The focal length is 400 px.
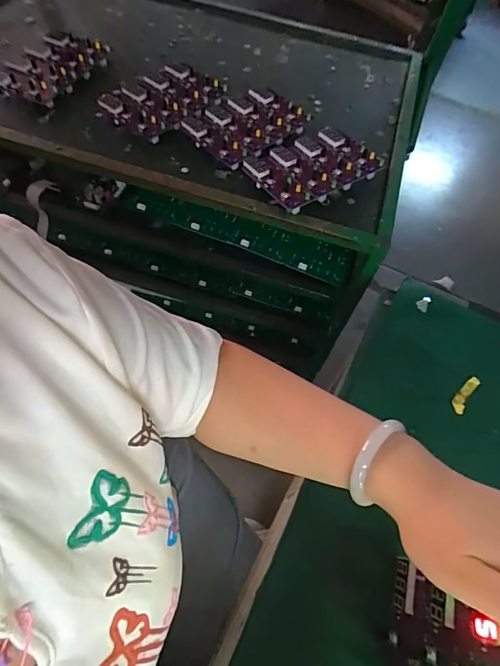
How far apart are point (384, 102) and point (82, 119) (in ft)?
1.739

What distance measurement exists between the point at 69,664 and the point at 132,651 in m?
0.041

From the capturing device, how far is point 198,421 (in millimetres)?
345

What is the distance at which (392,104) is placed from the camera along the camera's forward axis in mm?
716

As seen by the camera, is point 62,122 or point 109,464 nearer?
point 109,464

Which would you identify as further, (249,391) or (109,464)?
(249,391)

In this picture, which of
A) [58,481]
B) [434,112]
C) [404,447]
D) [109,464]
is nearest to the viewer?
[58,481]

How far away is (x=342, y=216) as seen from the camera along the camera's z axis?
54.7 cm

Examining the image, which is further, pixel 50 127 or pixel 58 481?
pixel 50 127

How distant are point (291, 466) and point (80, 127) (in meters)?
0.577

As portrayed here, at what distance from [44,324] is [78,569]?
0.433 ft

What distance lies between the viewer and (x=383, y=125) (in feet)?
2.199

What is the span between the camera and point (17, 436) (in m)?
0.195

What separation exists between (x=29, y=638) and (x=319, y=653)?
268mm

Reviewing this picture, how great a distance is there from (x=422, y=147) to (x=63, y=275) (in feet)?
7.324

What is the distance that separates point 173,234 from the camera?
682mm

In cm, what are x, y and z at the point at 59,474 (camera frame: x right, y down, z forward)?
(-9.8, 7.2, 21.1)

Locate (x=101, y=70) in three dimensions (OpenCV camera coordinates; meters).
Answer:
(-0.251, -0.444, 0.661)

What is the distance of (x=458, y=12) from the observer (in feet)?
2.377

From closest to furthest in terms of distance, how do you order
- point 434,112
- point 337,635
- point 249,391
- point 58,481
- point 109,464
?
point 58,481 < point 109,464 < point 249,391 < point 337,635 < point 434,112

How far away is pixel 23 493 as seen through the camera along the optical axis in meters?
0.196

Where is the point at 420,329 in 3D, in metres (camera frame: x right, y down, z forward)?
(0.213, -0.006, 0.497)

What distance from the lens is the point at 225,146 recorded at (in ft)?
1.867
